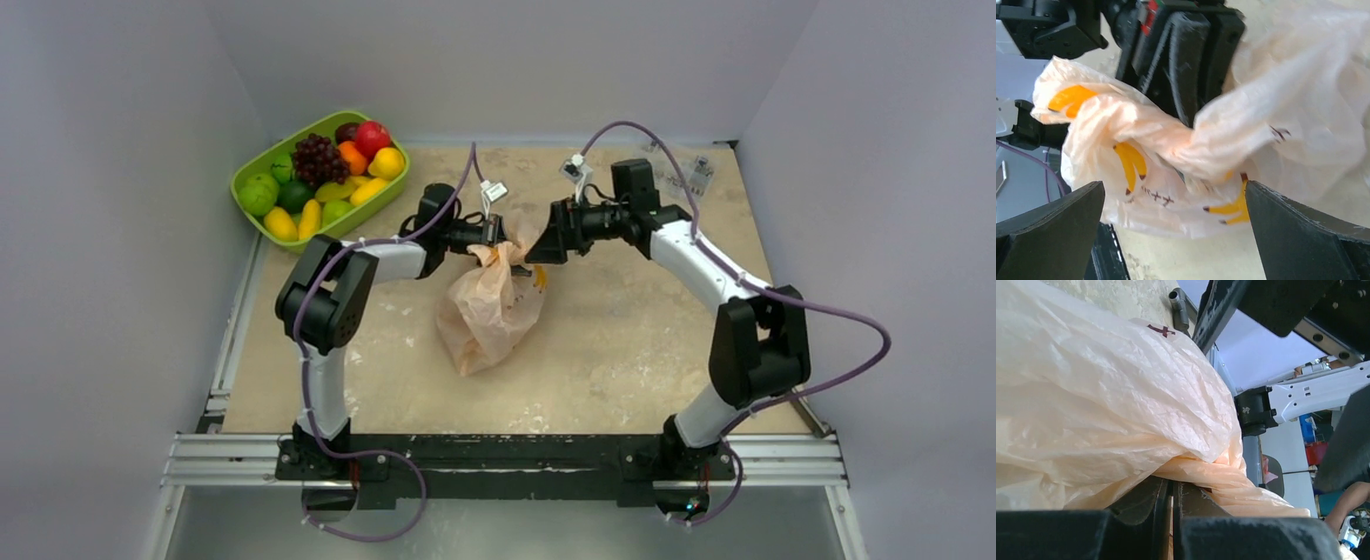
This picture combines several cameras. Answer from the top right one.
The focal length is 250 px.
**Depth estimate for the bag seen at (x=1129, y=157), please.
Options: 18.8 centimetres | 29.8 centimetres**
18.8 centimetres

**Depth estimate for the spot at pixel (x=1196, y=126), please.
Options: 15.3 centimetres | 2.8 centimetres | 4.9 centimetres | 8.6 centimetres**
15.3 centimetres

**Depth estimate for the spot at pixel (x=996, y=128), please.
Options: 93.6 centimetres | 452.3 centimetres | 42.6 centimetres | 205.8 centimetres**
42.6 centimetres

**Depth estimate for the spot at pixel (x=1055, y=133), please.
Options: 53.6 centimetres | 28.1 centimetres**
53.6 centimetres

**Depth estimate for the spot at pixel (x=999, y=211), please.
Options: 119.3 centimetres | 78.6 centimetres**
78.6 centimetres

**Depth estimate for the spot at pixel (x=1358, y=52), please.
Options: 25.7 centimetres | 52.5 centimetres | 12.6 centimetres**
25.7 centimetres

